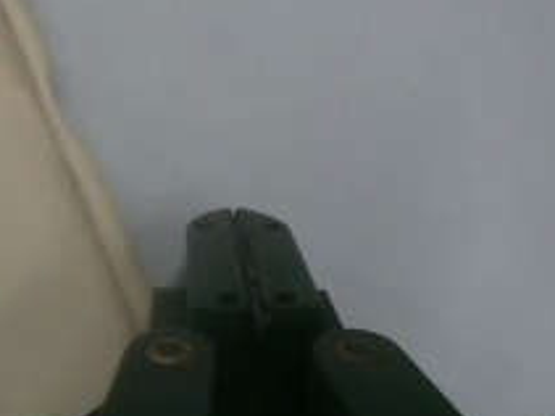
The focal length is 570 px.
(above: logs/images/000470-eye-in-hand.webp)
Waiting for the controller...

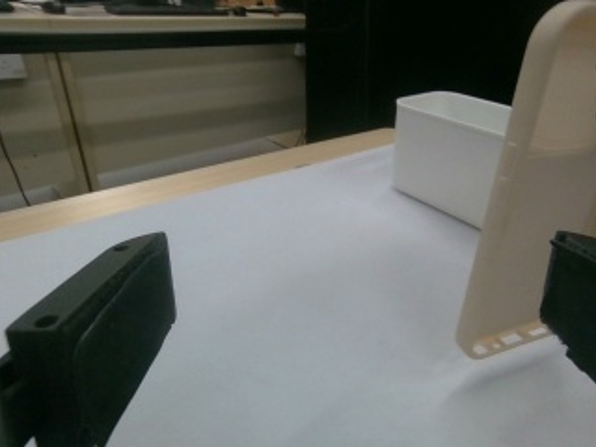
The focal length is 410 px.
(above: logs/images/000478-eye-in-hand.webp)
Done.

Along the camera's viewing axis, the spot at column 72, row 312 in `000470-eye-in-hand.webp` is 3.5 inches out.
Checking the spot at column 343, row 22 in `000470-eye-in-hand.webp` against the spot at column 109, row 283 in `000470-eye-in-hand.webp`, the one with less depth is the spot at column 109, row 283 in `000470-eye-in-hand.webp`.
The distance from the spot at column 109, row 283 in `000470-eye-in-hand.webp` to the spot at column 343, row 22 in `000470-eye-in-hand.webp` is 4.2 inches.
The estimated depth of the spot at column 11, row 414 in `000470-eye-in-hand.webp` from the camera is 3.2 inches.
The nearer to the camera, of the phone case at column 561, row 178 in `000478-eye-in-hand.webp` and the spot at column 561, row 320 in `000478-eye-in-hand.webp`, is the spot at column 561, row 320 in `000478-eye-in-hand.webp`.
